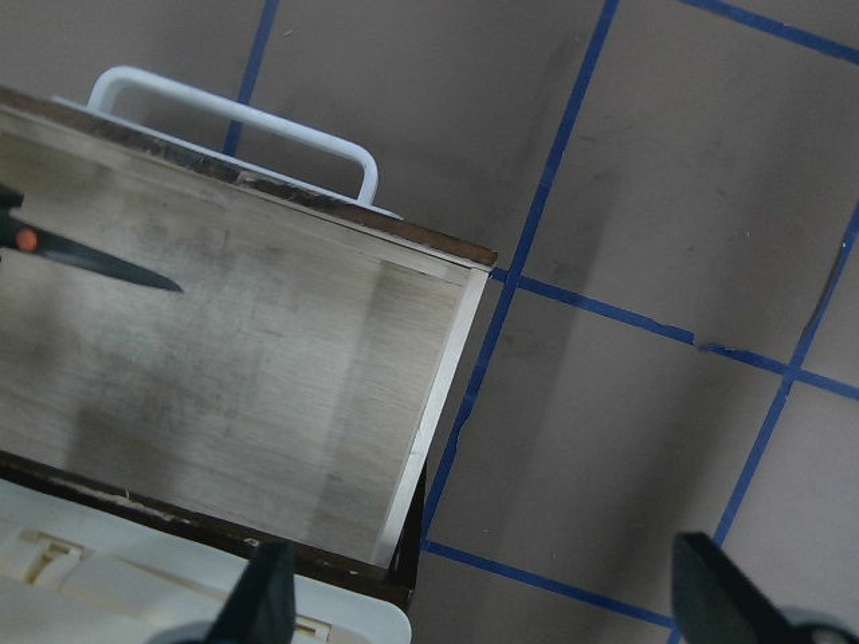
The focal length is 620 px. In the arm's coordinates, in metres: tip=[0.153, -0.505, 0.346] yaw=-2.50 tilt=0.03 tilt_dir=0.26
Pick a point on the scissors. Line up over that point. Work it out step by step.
Scissors: pixel (19, 235)
Where the gripper would land: (460, 354)
Gap right in the image ≈ -0.221 m
Gap up in the image ≈ 0.093 m
Image right, in the arm's axes = (cos(yaw), sin(yaw)) = (cos(-2.50), sin(-2.50)) = (-0.801, -0.598)
Image up, in the arm's axes = (-sin(yaw), cos(yaw)) = (0.598, -0.801)
Move = gap right × image right + gap up × image up = -0.221 × (-0.801, -0.598) + 0.093 × (0.598, -0.801) = (0.233, 0.058) m
New position = tip + move = (0.153, -0.505) + (0.233, 0.058) = (0.386, -0.447) m
Distance to move = √(0.233² + 0.058²) = 0.240 m
Lined up before moving (within 0.02 m)? 0.240 ≥ 0.02, so no
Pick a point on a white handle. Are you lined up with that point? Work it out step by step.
White handle: pixel (121, 77)
Where the gripper would land: (460, 354)
Gap right in the image ≈ -0.191 m
Gap up in the image ≈ 0.184 m
Image right, in the arm's axes = (cos(yaw), sin(yaw)) = (cos(-2.50), sin(-2.50)) = (-0.801, -0.598)
Image up, in the arm's axes = (-sin(yaw), cos(yaw)) = (0.598, -0.801)
Move = gap right × image right + gap up × image up = -0.191 × (-0.801, -0.598) + 0.184 × (0.598, -0.801) = (0.263, -0.033) m
New position = tip + move = (0.153, -0.505) + (0.263, -0.033) = (0.416, -0.538) m
Distance to move = √(0.263² + (-0.033)²) = 0.265 m
Lined up (within 0.02 m)? 0.265 ≥ 0.02, so no
